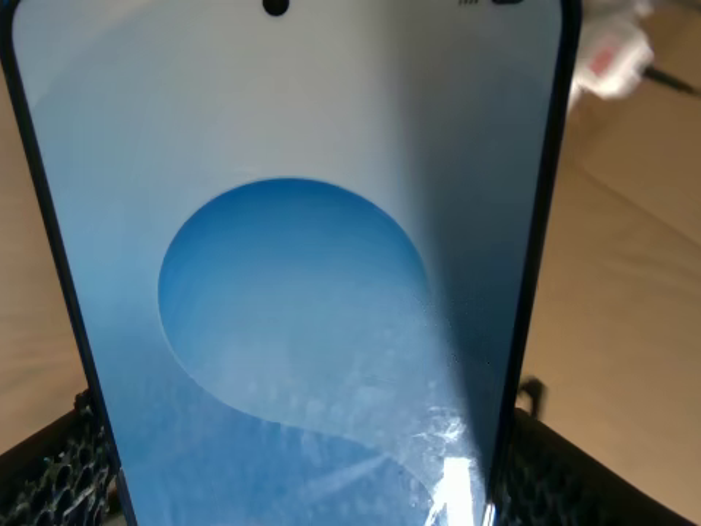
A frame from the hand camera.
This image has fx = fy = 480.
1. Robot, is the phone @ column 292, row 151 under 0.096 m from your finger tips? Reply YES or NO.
YES
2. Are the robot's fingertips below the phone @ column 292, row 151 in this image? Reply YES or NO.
YES
